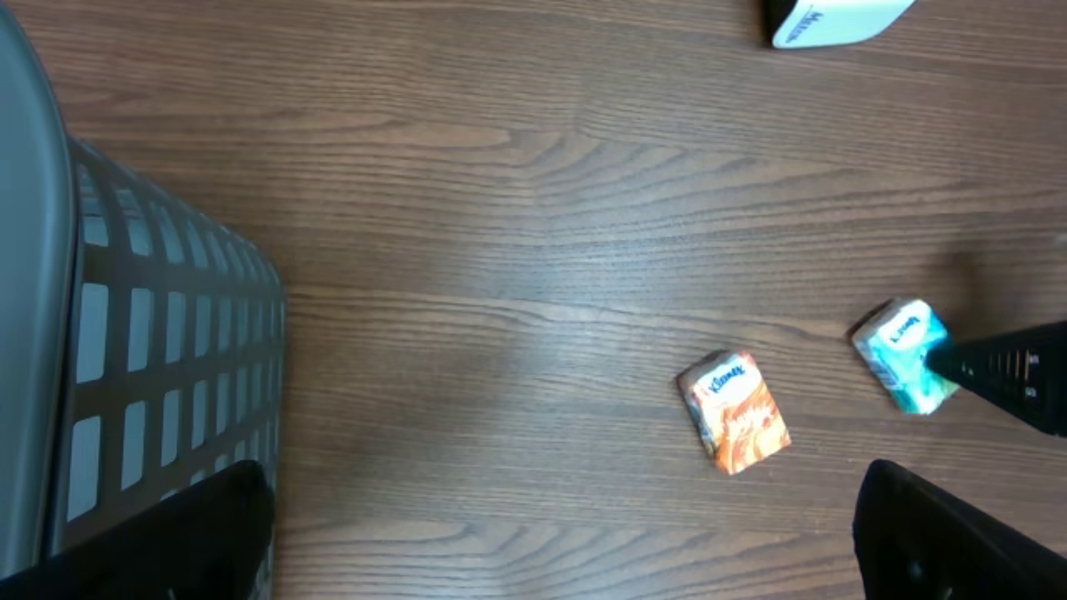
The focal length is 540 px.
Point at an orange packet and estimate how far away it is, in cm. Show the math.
Pixel: (731, 405)
Edge pixels: (707, 358), (758, 461)
Apparent size = sqrt((758 - 707)**2 + (461 - 358)**2) = 115 px
Actual size ~ 7.9 cm
Depth = focal length * actual size / apparent size = 540 * 7.9 / 115 = 37.1 cm
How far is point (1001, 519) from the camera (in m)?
0.426
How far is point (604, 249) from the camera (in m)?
0.399
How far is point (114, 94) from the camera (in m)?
0.370
